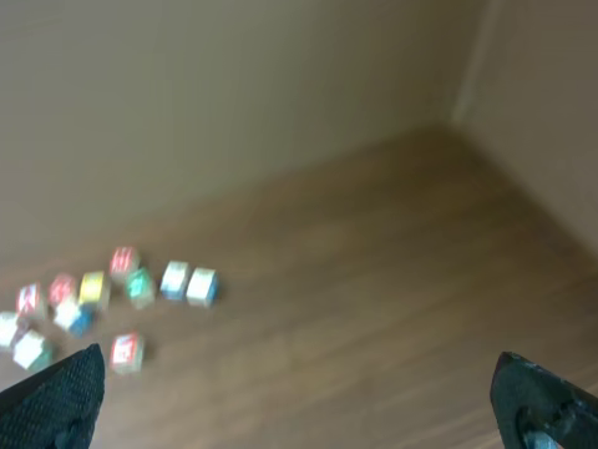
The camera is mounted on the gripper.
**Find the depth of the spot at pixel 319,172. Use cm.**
~75.8 centimetres

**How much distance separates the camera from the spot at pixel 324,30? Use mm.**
~569 millimetres

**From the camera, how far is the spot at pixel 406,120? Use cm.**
~77.3 centimetres

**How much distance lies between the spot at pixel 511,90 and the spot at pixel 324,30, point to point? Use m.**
~0.326 metres

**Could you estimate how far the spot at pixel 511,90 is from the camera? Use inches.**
~25.8 inches

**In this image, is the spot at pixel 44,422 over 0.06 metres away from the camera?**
yes

